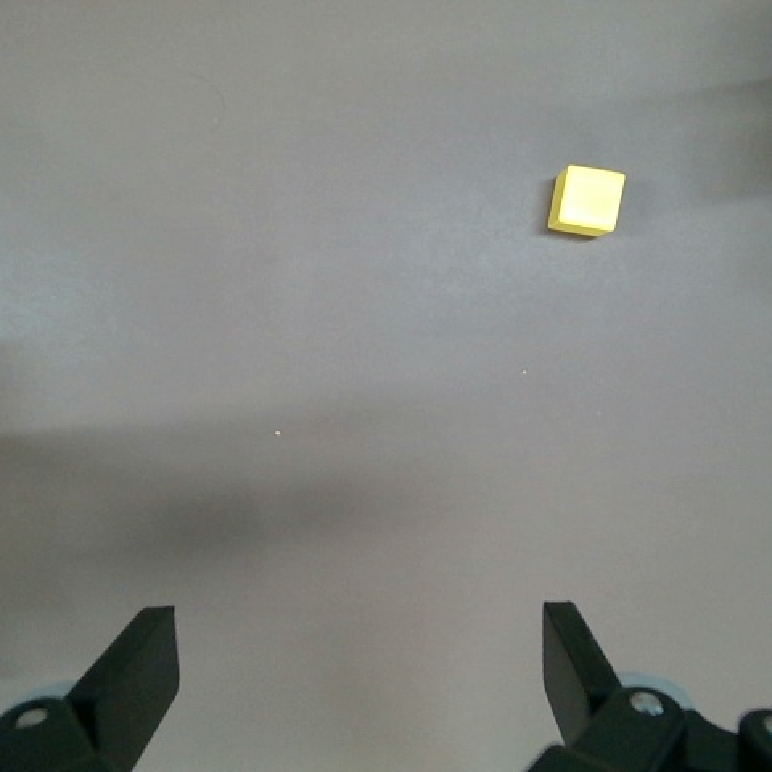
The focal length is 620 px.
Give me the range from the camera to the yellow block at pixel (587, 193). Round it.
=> approximately 21 inches
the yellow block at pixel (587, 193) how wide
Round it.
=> approximately 2 inches
